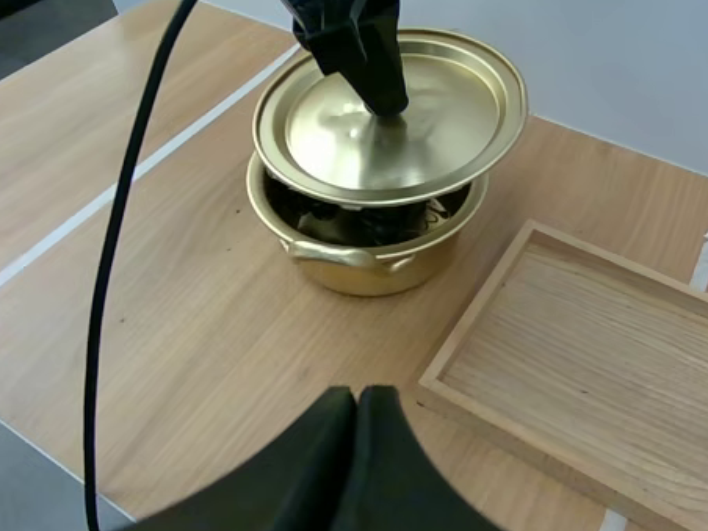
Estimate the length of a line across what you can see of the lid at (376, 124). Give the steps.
Actual size ≈ 17.0 cm
Endpoints: (260, 155), (523, 85)
Size in pixels = sqrt((523 - 260)^2 + (155 - 85)^2) = 272 px
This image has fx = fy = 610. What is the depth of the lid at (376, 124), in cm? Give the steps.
Distance = focal length * actual size / size in pixels = 610 * 17.0 / 272 = 38.1 cm
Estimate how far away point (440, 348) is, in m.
0.408
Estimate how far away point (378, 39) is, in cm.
30.2
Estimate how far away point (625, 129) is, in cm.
53.4
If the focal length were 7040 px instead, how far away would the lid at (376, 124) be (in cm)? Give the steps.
Distance = focal length * actual size / size in pixels = 7040 * 17.0 / 272 = 440.0 cm
